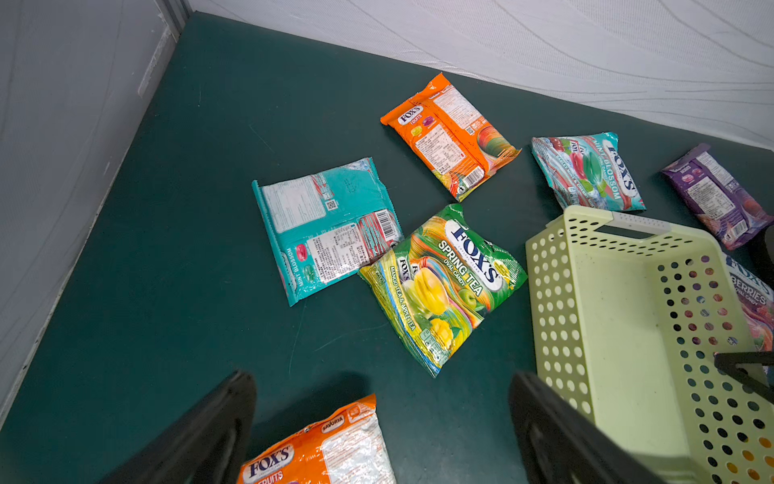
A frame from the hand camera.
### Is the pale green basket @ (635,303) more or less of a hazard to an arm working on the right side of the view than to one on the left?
More.

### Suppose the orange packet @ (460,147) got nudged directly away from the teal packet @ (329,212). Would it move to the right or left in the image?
Right.

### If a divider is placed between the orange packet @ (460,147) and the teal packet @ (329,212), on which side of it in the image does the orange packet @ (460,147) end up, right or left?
Right.

